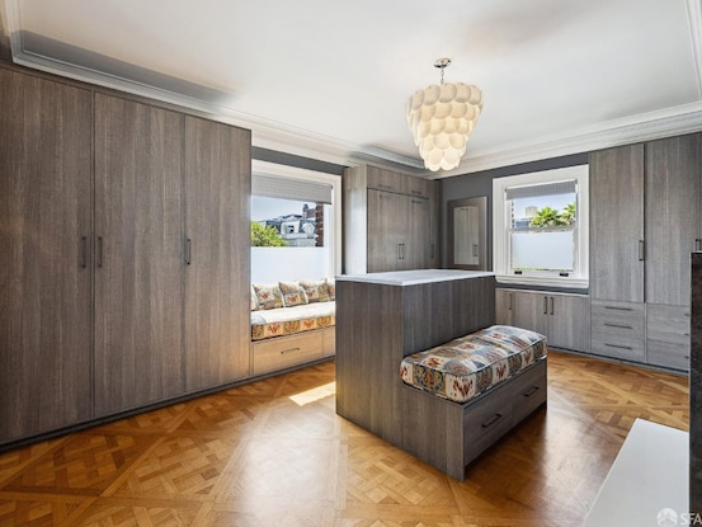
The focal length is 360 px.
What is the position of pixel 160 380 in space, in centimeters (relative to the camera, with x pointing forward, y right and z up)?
(276, -150, -92)

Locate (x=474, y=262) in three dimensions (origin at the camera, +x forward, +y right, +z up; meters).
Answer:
(5.57, 1.88, 0.02)

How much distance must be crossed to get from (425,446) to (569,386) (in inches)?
77.1

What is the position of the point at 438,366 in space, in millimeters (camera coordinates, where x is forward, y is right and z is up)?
(2084, 499, -590)

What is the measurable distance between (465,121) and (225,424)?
8.78 feet

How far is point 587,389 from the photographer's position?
129 inches

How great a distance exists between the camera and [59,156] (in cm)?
229

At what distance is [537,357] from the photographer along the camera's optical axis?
2.70m

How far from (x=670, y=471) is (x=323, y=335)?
3118 millimetres

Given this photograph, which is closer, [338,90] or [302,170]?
[338,90]

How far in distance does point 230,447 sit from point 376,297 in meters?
1.34

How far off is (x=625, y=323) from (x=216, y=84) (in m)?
4.78

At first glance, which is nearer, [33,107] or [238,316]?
[33,107]

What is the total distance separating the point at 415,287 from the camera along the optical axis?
2306 millimetres

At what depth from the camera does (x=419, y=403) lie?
85.1 inches

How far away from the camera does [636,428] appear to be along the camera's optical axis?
1380mm

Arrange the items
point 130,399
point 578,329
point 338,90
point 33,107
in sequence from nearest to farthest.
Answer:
point 33,107
point 130,399
point 338,90
point 578,329

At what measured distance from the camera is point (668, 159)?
3.75 m

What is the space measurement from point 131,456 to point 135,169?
1.97 metres

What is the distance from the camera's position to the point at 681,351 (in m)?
3.69

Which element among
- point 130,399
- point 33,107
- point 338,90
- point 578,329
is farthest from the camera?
point 578,329

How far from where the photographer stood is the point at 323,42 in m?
2.45

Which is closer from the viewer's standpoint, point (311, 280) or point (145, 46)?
point (145, 46)
